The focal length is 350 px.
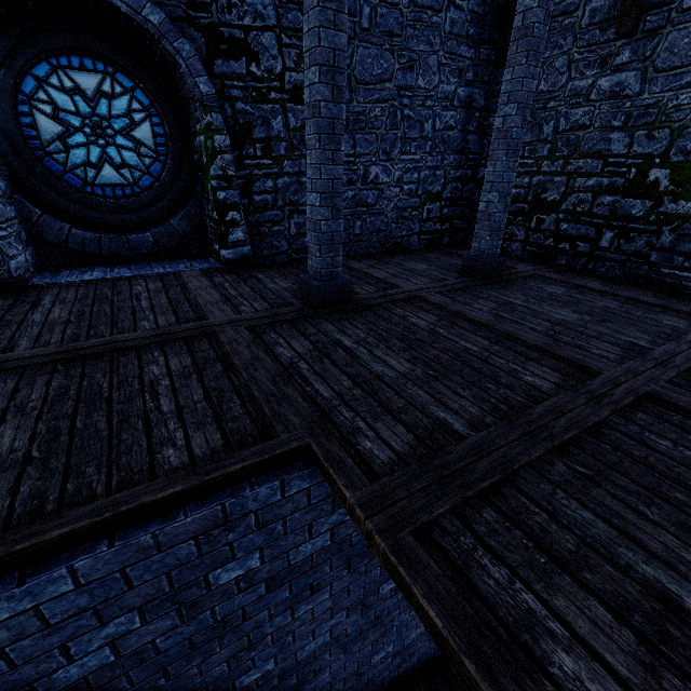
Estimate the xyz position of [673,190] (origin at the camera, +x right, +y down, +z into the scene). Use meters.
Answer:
(5.45, -2.58, 5.74)

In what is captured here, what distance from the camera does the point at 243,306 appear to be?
4738 mm

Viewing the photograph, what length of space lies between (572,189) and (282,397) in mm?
7548

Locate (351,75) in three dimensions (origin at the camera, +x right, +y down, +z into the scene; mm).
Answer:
(110, -5009, 6398)

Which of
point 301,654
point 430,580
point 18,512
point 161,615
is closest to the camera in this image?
point 430,580

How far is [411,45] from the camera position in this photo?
266 inches

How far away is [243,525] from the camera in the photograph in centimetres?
224

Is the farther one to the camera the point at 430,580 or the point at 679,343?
the point at 679,343

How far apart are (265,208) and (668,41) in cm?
705

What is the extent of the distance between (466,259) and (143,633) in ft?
21.2

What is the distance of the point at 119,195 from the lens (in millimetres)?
6266

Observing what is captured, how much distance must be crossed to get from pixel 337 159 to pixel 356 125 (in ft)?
11.4

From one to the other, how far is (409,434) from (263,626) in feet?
6.64

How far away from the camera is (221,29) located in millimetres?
5215

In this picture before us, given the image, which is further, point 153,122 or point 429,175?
point 429,175

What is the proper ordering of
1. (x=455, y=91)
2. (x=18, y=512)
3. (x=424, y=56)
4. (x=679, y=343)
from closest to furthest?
(x=18, y=512) < (x=679, y=343) < (x=424, y=56) < (x=455, y=91)

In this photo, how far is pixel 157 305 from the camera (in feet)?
15.4

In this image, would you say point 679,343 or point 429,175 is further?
point 429,175

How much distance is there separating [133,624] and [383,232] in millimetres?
7748

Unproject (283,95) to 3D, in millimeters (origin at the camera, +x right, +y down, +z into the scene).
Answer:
(-1073, -4318, 5969)

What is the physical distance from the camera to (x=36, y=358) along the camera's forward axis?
3268 mm

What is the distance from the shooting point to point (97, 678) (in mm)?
2121

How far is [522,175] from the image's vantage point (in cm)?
784
